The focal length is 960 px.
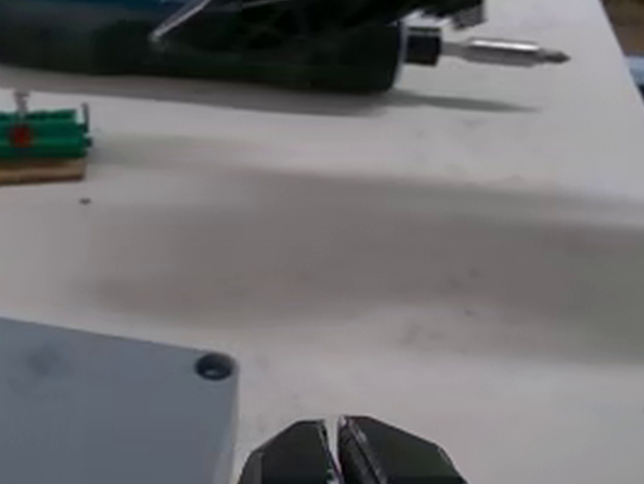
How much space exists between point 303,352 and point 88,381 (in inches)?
3.96

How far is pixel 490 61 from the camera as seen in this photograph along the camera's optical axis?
41.2cm

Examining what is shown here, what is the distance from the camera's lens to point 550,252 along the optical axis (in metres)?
0.324

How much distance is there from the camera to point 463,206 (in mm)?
338

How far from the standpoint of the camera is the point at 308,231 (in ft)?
1.036

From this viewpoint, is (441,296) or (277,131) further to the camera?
(277,131)

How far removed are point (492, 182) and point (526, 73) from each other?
89 mm

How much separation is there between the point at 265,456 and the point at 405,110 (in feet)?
1.037

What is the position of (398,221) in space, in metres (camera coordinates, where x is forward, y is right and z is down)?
(0.327, 0.025, -0.006)

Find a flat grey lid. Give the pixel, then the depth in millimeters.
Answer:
(13, 461), 161 millimeters

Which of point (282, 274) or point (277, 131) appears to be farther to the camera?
point (277, 131)

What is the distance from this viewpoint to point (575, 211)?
1.134 feet

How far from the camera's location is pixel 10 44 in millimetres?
363

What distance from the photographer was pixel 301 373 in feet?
0.864

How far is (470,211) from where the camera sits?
0.336 metres

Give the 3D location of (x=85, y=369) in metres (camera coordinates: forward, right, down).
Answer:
(0.179, -0.045, 0.024)

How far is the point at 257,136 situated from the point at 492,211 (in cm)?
8.9
